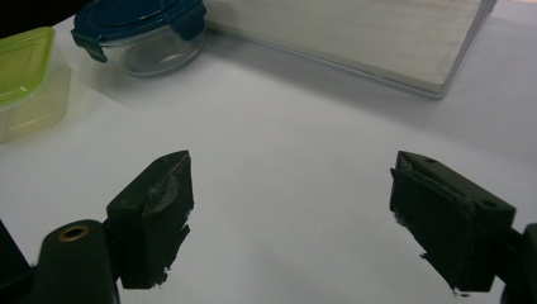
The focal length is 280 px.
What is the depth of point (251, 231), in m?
0.20
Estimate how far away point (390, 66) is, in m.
0.26
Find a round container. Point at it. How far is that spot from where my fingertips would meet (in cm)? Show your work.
Where the fingertips would meet: at (289, 167), depth ≈ 11.2 cm
Round container: at (142, 32), depth ≈ 27.3 cm
Ahead = object depth - fingertip depth = 27.3 - 11.2 = 16.1 cm
Right of the fingertips ≈ -13.4 cm
Down from the fingertips ≈ -12.6 cm
Total distance = √(ahead² + right² + down²) = √(16.1² + (-13.4)² + (-12.6)²) = 24.4 cm
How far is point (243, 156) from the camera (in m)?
0.24
